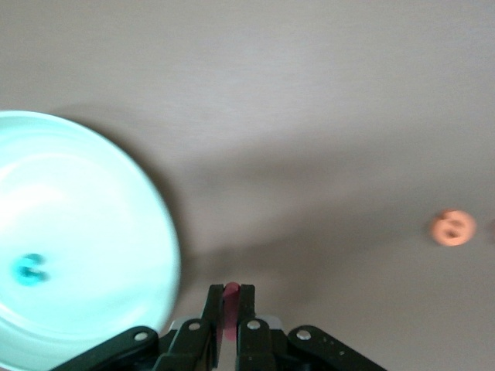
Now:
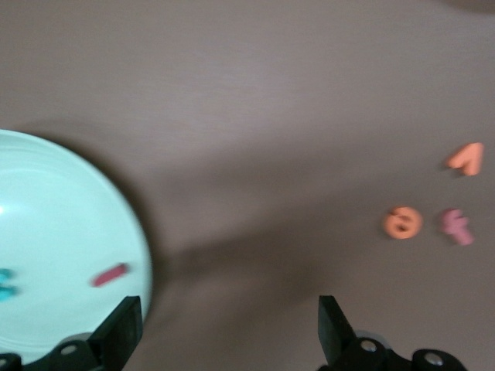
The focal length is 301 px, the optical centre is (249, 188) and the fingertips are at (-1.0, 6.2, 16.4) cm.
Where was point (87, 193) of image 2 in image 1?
[118, 181]
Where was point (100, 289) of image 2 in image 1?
[129, 283]
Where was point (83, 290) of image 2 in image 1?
[111, 282]
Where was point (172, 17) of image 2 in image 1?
out of view
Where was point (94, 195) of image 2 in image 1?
[125, 183]
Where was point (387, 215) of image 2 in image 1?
[436, 219]
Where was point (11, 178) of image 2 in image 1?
[44, 161]
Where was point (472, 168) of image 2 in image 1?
out of view
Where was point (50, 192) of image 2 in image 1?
[82, 178]
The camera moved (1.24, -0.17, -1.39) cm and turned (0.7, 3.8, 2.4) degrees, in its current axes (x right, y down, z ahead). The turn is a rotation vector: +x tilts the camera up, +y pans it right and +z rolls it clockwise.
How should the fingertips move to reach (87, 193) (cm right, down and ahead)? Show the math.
In image 1: (118, 181)
Lens distortion: small
Corrected for the turn = (118, 181) rotated by (-0.7, -3.8, -2.4) degrees = (93, 191)
Disparity in x = 93 − 87 = 6 px, too small to triangulate
Depth by eye ≈ 22.3 cm
Right of the camera = (x − centre x) × depth / focal length = (87 − 249) × 22.3 / 301 = -12.0 cm
Down from the camera = (y − centre y) × depth / focal length = (193 − 188) × 22.3 / 301 = 0.4 cm
From the fingertips = (right, down, depth) − fingertips = (-12.0, 0.4, 22.3) − (-1.0, 6.2, 16.4) = (-11.0, -5.8, 5.9) cm
Would closing now pinch that exact spot? no
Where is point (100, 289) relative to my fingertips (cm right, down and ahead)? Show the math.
In image 1: (129, 283)
Lens distortion: small
Corrected for the turn = (129, 283) rotated by (-0.7, -3.8, -2.4) degrees = (109, 295)
Disparity in x = 109 − 100 = 9 px, too small to triangulate
Depth by eye ≈ 23.7 cm
Right of the camera ≈ -11.9 cm
Down from the camera ≈ 8.0 cm
From the fingertips = (right, down, depth) − fingertips = (-11.9, 8.0, 23.7) − (-1.0, 6.2, 16.4) = (-10.9, 1.8, 7.3) cm
Would closing now pinch that exact spot? no
